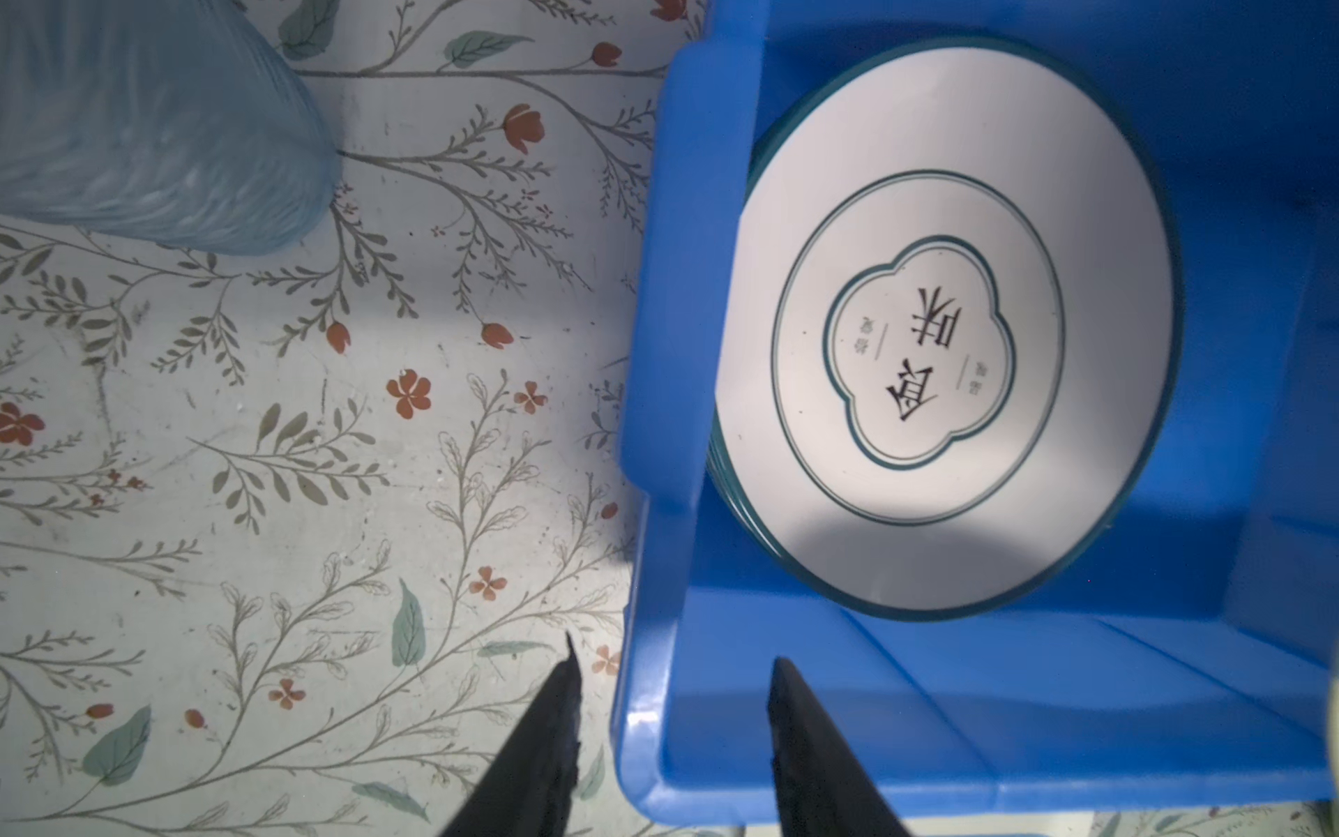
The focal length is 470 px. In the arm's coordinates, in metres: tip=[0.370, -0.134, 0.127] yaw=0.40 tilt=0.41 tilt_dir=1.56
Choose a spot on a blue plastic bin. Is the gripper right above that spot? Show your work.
Blue plastic bin: pixel (1137, 690)
Where the gripper would land: (653, 643)
Offset right in the image ≈ 0.201 m
Offset up in the image ≈ -0.060 m
Image right, in the arm's axes = (cos(yaw), sin(yaw)) = (cos(0.40), sin(0.40)) = (0.921, 0.389)
Image up, in the arm's axes = (-sin(yaw), cos(yaw)) = (-0.389, 0.921)
Move = offset right × image right + offset up × image up = 0.201 × (0.921, 0.389) + (-0.060) × (-0.389, 0.921) = (0.208, 0.023) m
Target = tip + move = (0.370, -0.134) + (0.208, 0.023) = (0.578, -0.111) m
Length of the move = √(0.208² + 0.023²) = 0.209 m
Lined up (within 0.02 m)? 0.209 ≥ 0.02, so no
